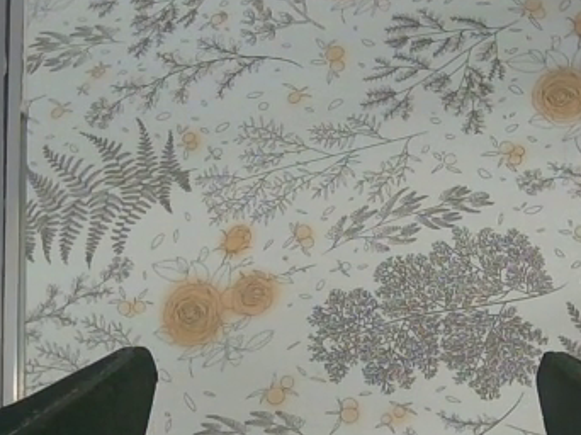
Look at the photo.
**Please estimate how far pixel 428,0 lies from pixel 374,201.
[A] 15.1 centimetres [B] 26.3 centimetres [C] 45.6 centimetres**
[A] 15.1 centimetres

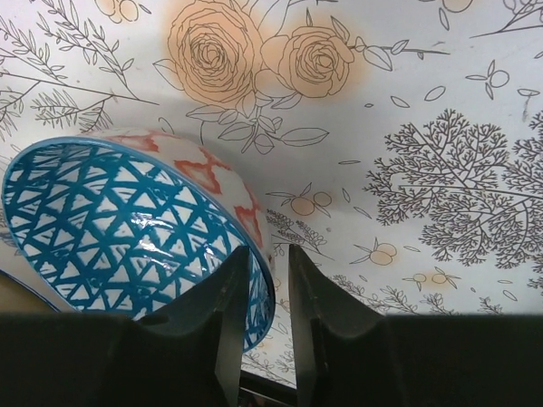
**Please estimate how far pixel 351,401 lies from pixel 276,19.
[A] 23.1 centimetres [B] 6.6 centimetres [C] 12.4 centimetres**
[C] 12.4 centimetres

